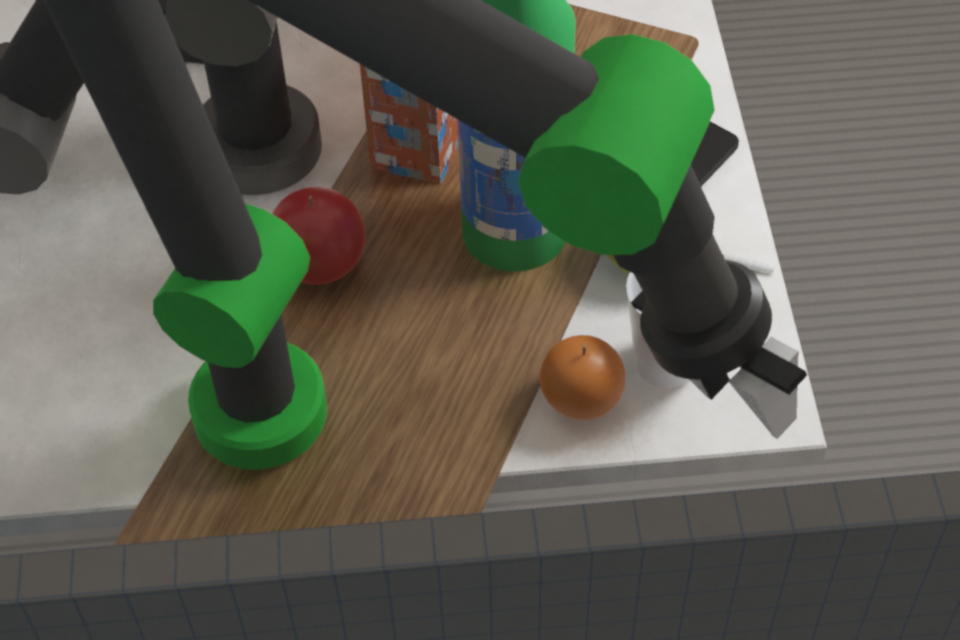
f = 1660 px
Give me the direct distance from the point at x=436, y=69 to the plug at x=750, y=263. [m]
Approx. 0.57 m
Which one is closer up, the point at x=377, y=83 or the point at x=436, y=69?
The point at x=436, y=69
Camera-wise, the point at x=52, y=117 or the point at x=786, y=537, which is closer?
The point at x=786, y=537
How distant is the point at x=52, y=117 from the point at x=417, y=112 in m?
Approx. 0.29 m
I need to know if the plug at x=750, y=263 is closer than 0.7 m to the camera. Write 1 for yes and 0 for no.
0
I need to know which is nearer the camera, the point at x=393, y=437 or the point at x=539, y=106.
The point at x=539, y=106
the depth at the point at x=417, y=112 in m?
Approx. 1.35 m
